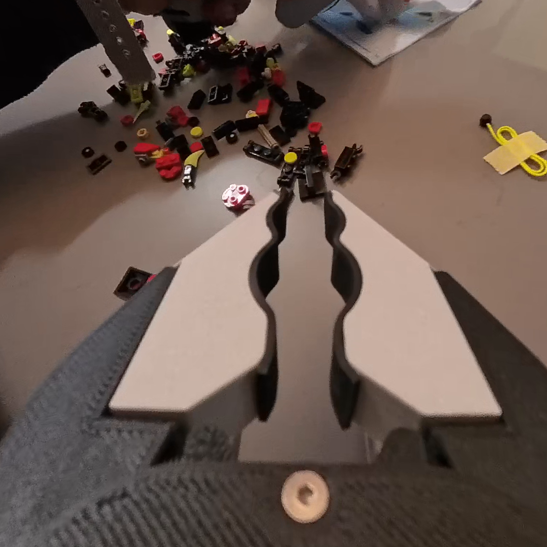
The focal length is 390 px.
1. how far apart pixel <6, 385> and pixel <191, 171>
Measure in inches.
6
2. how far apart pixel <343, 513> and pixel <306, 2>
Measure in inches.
12
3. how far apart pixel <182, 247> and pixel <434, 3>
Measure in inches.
10
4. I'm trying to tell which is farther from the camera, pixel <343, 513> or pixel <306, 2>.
pixel <306, 2>
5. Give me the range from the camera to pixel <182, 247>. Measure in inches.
9
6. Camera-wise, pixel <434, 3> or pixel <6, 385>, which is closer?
pixel <6, 385>
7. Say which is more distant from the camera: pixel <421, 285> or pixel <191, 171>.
pixel <191, 171>
